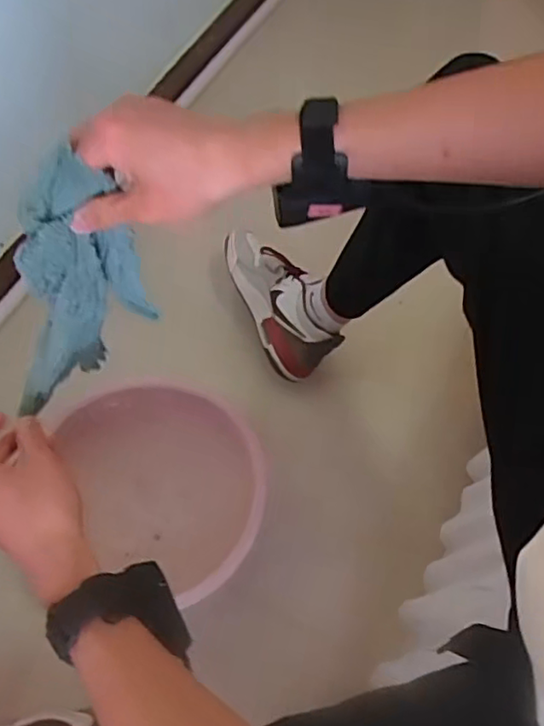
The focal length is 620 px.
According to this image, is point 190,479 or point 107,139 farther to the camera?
point 190,479

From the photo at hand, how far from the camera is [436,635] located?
72.3 centimetres

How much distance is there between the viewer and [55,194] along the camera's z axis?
446 mm

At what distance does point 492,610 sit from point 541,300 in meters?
0.332

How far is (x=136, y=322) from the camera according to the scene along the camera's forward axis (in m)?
1.071

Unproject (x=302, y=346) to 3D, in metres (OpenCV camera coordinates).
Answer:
(0.052, -0.027, 1.056)

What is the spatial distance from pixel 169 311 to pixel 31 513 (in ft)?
2.320

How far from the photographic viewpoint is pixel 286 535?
1065 millimetres

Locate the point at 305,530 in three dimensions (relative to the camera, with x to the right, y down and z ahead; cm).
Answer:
(5.9, 29.4, 107.0)

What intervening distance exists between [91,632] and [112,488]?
0.605 metres

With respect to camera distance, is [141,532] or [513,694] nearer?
[513,694]

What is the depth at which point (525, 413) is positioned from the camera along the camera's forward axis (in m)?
0.716

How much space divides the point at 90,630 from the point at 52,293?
0.243 metres

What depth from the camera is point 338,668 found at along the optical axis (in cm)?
100.1

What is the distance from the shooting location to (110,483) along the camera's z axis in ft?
3.116

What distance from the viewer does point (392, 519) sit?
1078 millimetres

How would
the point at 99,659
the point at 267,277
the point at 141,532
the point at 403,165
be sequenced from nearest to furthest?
the point at 99,659
the point at 403,165
the point at 141,532
the point at 267,277

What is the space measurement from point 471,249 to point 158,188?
0.373 m

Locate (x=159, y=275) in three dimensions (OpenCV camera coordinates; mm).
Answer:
(-196, -152, 1094)

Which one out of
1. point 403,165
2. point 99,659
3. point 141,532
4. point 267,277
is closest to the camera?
point 99,659

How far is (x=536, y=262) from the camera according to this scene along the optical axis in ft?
2.098

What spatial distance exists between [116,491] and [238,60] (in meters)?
1.527

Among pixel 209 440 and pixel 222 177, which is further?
pixel 209 440
